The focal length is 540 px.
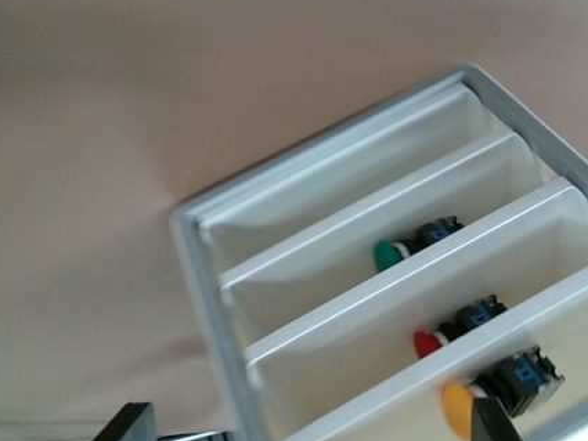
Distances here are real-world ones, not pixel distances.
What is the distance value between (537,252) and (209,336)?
240mm

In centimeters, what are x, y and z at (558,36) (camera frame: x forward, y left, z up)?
(46.1, -24.0, 16.8)

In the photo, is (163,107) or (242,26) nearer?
(242,26)

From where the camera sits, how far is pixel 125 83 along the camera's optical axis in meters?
0.365

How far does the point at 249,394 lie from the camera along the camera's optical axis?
33.0 cm

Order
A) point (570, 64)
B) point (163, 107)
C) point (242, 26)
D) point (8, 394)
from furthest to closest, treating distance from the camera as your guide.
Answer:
1. point (8, 394)
2. point (570, 64)
3. point (163, 107)
4. point (242, 26)

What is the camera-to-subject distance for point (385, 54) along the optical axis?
16.29 inches

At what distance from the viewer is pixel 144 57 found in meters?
0.356

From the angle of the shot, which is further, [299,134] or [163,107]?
[299,134]

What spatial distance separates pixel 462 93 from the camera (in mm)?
428

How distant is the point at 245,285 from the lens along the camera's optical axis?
1.288 feet

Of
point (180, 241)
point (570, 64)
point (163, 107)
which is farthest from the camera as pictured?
point (570, 64)

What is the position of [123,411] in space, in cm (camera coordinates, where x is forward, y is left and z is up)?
(14.9, 4.5, -5.1)

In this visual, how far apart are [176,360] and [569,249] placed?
0.433 m

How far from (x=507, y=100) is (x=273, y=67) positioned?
178mm

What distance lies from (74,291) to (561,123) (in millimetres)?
510

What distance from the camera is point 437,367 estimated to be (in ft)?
1.000

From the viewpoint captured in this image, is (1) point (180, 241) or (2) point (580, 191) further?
(1) point (180, 241)

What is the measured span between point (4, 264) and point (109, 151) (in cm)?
13.2

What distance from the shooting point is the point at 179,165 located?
426mm

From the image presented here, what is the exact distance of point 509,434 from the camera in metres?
0.122

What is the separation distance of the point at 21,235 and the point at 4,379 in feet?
0.629

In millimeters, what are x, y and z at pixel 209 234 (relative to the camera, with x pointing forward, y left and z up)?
(443, 67, -11)
